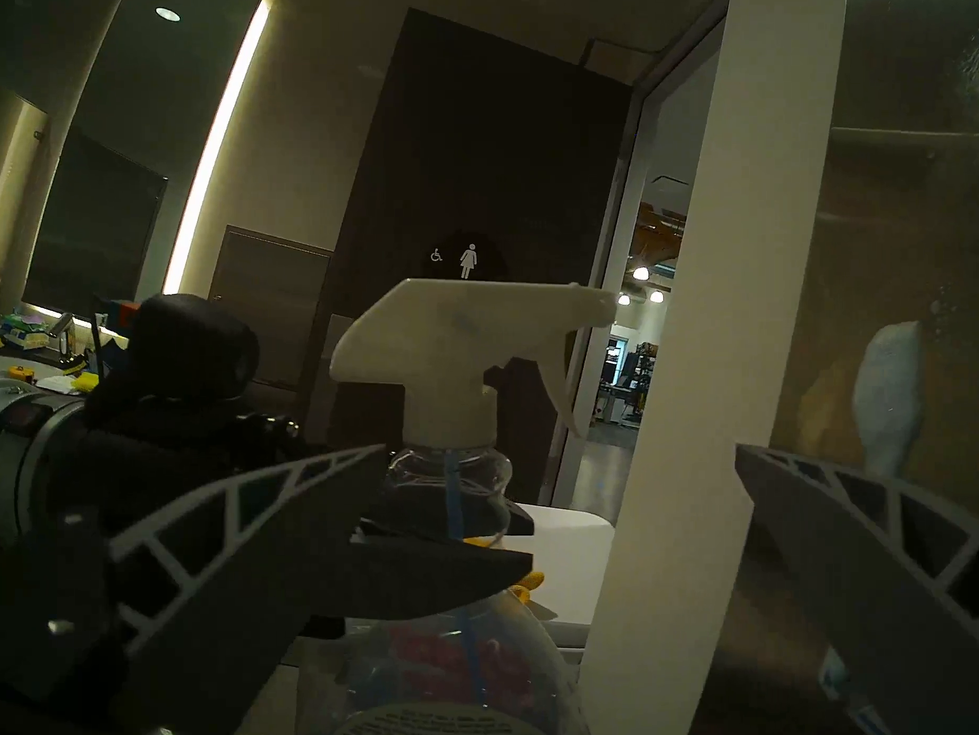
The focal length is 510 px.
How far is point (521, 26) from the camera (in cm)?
200.6
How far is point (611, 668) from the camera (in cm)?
48.6
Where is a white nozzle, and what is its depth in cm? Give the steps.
Pixel: (474, 336)
Opposite edges: (468, 449), (474, 281)
Size in pixels = sqrt((474 - 468)^2 + (449 - 281)^2) = 168 px
Physical size: about 5.8 cm
Depth = focal length * physical size / size in pixels = 510 * 5.8 / 168 = 17.6 cm
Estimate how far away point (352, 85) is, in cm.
189.1
